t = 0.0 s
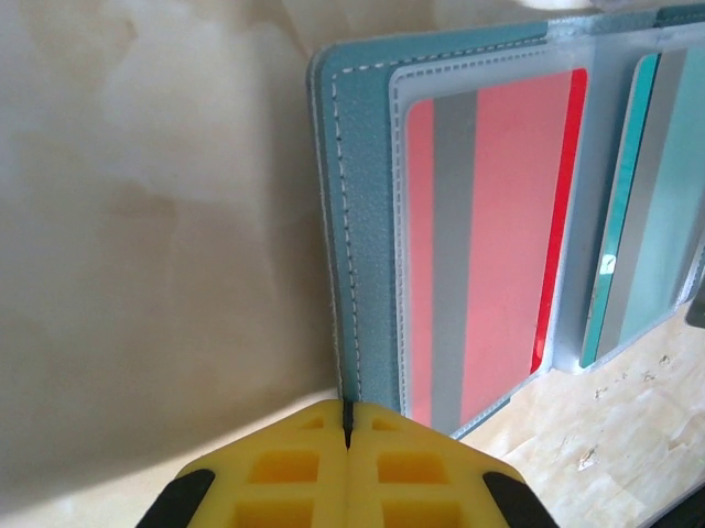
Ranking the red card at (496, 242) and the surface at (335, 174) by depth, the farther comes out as the red card at (496, 242).
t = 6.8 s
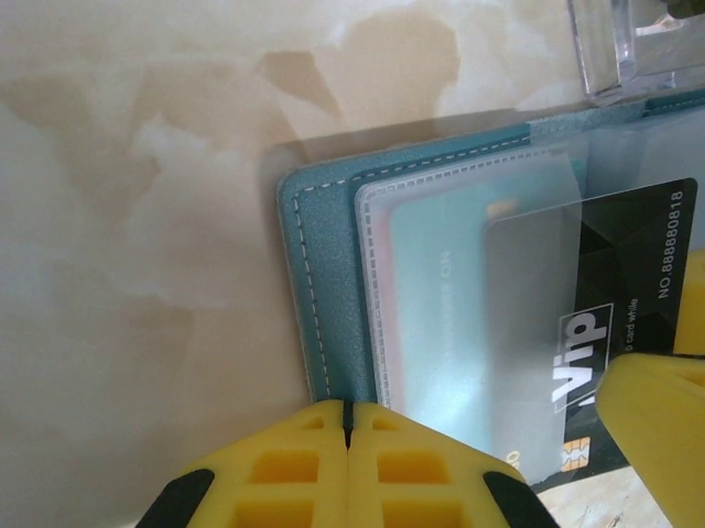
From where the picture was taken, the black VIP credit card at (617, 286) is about 102mm away.
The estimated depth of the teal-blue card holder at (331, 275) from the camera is 82mm.
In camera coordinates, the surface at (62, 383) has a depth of 71mm.
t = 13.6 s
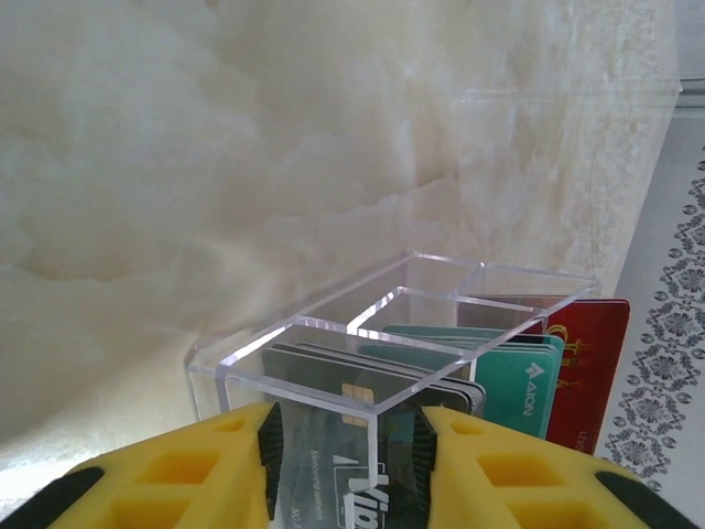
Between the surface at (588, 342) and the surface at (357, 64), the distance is 115mm.
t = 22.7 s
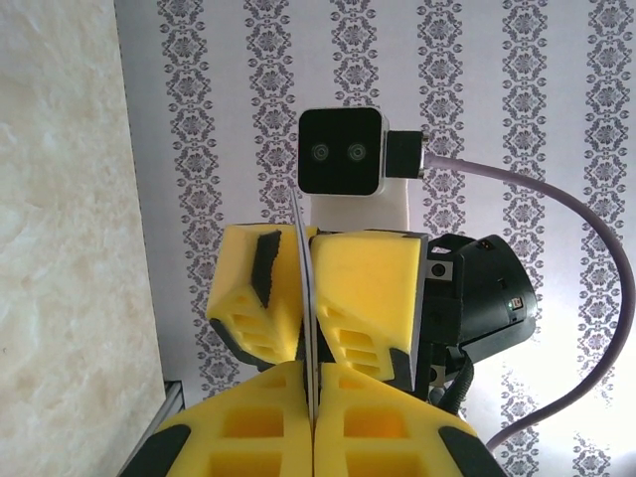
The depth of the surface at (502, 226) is 658mm.
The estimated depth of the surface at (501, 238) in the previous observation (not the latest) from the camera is 233mm.
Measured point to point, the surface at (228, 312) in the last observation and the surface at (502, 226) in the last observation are 641mm apart.
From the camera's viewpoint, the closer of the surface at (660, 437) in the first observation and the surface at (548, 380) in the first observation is the surface at (548, 380) in the first observation.
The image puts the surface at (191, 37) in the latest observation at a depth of 610mm.
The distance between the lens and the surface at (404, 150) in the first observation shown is 73mm.
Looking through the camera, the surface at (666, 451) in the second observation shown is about 79mm away.
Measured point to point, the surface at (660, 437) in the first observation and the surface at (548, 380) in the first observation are 139mm apart.
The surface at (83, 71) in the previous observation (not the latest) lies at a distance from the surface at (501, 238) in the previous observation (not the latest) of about 204mm.
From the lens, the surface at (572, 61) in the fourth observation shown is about 619mm away.
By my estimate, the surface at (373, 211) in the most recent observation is 202mm from the camera.
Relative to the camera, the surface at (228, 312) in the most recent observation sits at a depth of 122mm.
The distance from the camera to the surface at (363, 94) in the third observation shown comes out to 130mm.
